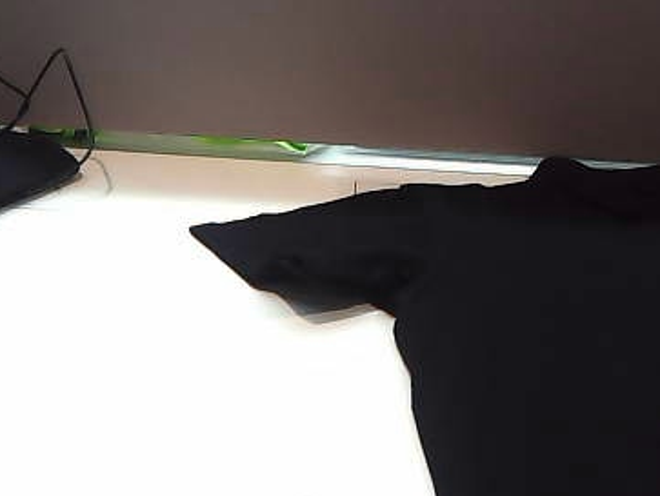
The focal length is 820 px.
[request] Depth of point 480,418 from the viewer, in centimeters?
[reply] It's roughly 39.5 centimeters from the lens.
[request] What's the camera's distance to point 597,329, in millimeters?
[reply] Roughly 494 millimeters.
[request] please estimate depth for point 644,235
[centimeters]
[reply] About 63.1 centimeters from the camera.
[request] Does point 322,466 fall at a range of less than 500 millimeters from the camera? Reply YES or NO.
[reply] YES
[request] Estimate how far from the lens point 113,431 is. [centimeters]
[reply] Somewhere near 39.1 centimeters.
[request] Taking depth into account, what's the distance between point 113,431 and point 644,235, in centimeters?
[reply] Around 42.9 centimeters.
